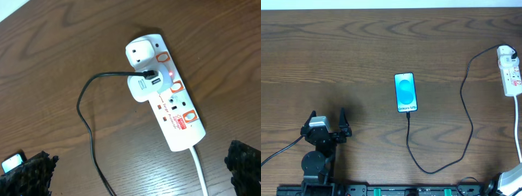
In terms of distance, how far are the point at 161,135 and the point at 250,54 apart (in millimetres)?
203

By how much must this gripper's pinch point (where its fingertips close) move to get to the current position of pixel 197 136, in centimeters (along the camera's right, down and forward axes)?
(10.9, 2.8, 19.3)

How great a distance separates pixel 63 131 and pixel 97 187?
0.141 meters

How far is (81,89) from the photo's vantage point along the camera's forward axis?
14.75 inches

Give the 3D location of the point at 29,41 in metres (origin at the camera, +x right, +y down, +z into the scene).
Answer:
(-0.236, -0.131, 0.409)

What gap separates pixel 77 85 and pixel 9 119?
0.214 m

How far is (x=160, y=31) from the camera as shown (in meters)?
0.322

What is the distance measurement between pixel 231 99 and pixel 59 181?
39.9 centimetres

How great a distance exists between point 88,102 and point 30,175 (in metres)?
0.296

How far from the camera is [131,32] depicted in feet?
1.103

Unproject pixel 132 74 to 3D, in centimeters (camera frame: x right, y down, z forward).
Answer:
(0.4, -3.4, 25.7)

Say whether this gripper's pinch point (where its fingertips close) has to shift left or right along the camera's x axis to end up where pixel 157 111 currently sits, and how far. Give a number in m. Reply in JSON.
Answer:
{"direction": "right", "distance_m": 0.046}

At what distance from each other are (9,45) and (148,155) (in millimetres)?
416

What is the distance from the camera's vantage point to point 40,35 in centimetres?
39.9

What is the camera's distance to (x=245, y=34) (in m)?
0.285

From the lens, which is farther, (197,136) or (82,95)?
(82,95)

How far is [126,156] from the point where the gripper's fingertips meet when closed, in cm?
27.1

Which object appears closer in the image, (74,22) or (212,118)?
(212,118)

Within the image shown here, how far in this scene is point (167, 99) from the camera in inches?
11.74

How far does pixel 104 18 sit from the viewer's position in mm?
351

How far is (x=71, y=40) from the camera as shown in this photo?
375 mm

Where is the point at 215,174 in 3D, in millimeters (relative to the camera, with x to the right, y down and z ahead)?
(148, 134, 306)

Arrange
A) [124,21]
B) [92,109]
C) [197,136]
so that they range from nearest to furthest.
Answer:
[197,136] → [124,21] → [92,109]

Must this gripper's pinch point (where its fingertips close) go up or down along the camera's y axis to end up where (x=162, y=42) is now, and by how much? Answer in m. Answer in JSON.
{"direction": "up", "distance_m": 0.130}

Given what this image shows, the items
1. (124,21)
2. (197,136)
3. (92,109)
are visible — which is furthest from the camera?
(92,109)

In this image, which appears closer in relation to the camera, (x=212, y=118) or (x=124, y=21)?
(x=212, y=118)

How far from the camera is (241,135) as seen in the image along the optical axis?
29.2 centimetres
